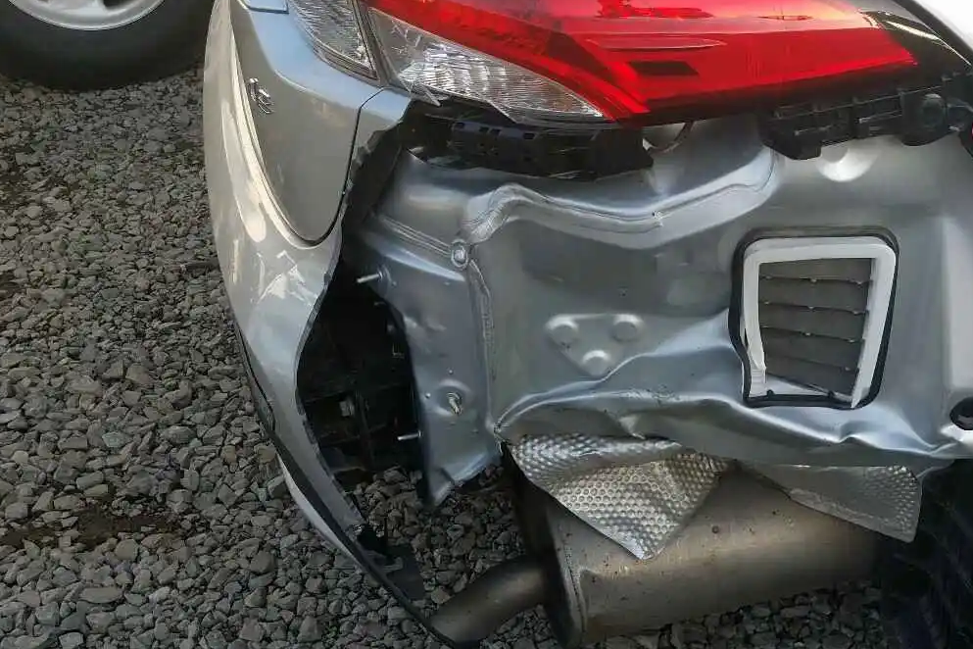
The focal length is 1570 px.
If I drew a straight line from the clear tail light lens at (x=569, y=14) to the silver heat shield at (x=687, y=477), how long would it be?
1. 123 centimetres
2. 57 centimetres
2.
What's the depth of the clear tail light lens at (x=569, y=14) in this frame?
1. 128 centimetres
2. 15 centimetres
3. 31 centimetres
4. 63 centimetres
1.
